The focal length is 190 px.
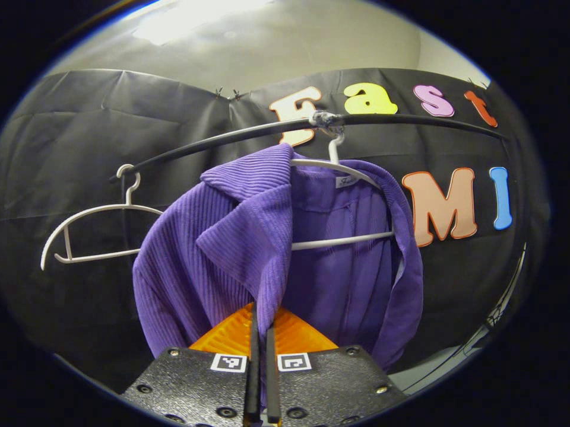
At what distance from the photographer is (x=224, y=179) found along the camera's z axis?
0.13 meters

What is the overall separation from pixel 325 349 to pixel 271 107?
3.394 ft

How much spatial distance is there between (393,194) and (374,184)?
31 mm

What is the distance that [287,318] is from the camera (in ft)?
0.35

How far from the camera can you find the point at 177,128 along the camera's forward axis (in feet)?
1.98

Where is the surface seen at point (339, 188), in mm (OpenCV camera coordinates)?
(69, -35, 232)

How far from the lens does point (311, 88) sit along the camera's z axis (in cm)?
73.2

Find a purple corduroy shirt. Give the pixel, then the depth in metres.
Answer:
(234, 237), 0.123 metres

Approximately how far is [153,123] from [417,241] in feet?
3.57

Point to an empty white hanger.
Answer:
[85, 231]

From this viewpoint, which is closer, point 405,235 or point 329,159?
point 405,235

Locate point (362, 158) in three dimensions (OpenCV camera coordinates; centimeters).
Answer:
(30.1, -23.9, 65.8)

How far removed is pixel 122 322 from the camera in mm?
304

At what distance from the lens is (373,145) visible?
0.64m

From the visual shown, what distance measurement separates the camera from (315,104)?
735mm

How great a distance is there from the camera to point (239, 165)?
14.6 centimetres

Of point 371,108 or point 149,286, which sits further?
point 371,108

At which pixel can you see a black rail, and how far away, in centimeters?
(216, 142), 24.2 centimeters

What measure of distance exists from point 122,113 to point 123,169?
0.41m

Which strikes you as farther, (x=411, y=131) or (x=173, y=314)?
(x=411, y=131)
